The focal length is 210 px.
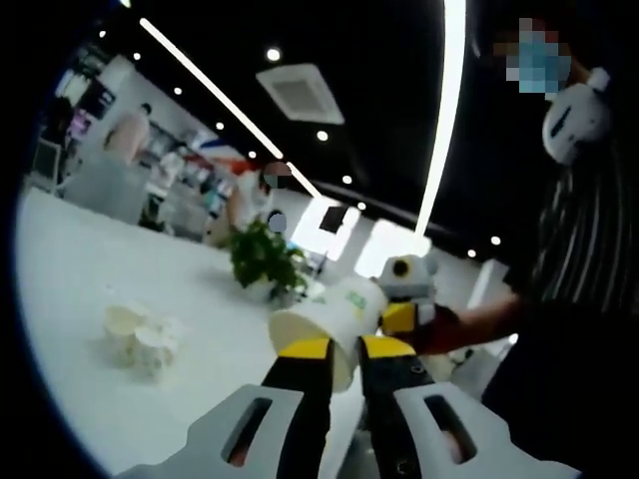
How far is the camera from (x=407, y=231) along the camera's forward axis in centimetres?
537.2

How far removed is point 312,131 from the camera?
11.104 feet

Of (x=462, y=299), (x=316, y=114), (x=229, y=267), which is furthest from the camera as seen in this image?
(x=462, y=299)

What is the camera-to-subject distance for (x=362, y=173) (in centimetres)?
394.6

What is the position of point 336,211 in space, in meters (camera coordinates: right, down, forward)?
(-0.065, -0.395, 2.415)

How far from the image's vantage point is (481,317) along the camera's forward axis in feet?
0.94

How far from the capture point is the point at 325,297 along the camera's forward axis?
15.0 centimetres

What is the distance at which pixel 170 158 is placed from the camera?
261.3cm

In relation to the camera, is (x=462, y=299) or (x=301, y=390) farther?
(x=462, y=299)

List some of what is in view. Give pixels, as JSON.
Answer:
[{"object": "smooth white table", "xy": [90, 270]}]

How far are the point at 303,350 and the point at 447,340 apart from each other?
0.26 meters

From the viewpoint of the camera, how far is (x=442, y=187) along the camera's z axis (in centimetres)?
317.0

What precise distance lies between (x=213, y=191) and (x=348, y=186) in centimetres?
324.1

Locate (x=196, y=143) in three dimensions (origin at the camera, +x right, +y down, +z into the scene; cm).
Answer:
(-350.9, -245.3, 375.7)

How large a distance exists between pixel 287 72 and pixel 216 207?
360.0 centimetres

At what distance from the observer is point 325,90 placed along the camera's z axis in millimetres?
1744

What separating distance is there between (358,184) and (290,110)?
249.5 centimetres

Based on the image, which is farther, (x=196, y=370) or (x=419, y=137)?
(x=419, y=137)
